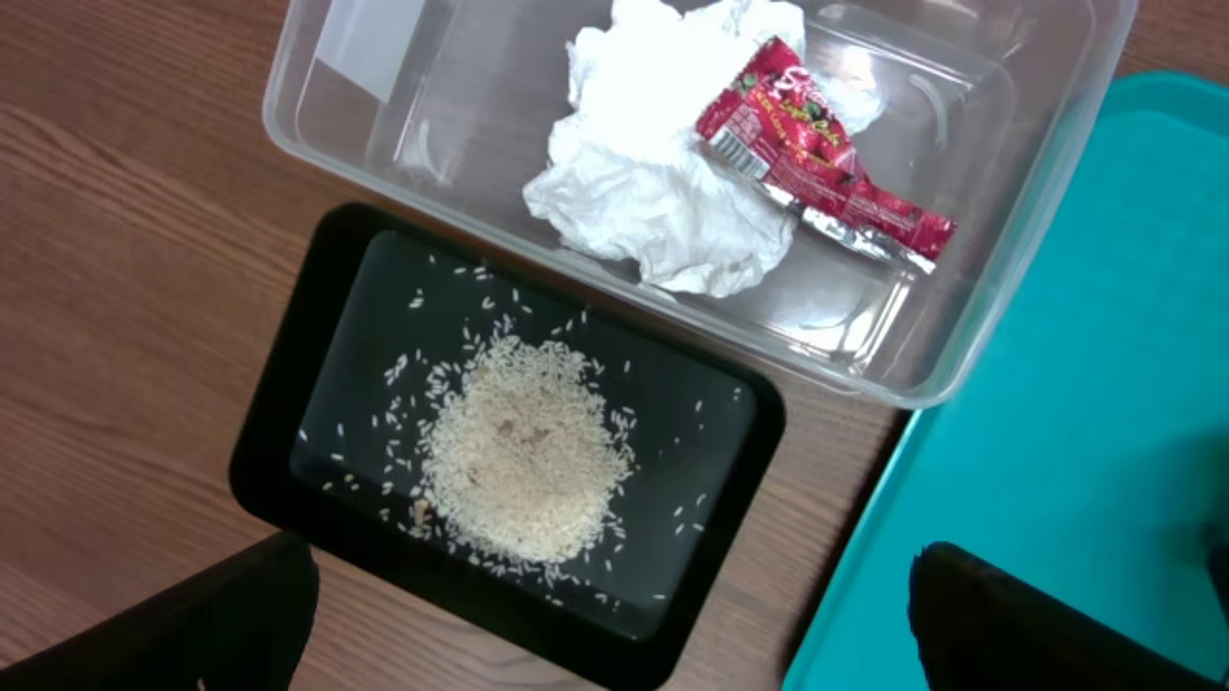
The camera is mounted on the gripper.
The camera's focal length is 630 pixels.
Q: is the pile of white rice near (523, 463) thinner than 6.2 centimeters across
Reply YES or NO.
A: NO.
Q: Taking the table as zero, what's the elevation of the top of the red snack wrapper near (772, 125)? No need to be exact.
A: ~5 centimeters.
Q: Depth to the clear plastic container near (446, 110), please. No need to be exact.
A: ~36 centimeters.
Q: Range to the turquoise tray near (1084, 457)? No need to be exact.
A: ~33 centimeters.
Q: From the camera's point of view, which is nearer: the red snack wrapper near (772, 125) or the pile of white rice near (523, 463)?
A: The red snack wrapper.
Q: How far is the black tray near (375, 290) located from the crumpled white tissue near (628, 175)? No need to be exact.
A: ~17 centimeters.
